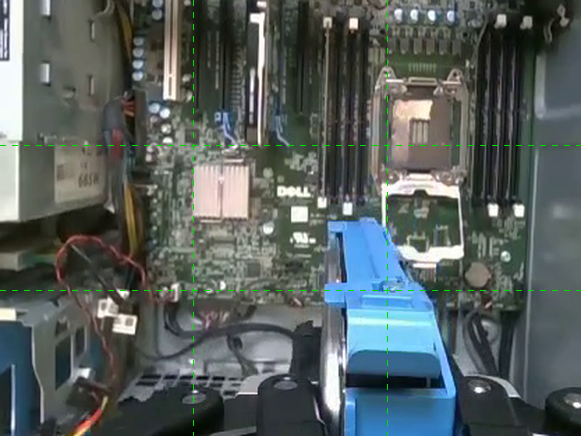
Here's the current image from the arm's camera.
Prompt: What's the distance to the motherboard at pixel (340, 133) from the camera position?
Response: Around 17.0 inches.

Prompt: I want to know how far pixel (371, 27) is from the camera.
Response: Roughly 16.5 inches.

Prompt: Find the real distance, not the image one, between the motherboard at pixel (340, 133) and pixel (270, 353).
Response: Roughly 7.6 inches.

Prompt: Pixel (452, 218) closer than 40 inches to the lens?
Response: Yes

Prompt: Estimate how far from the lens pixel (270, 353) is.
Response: 18.4 inches from the camera.

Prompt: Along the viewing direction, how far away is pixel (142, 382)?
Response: That's 17.9 inches.

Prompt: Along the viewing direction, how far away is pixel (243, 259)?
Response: Roughly 17.7 inches.

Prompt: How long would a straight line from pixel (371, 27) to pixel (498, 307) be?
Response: Roughly 9.9 inches.

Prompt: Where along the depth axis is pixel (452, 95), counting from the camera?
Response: 16.5 inches.

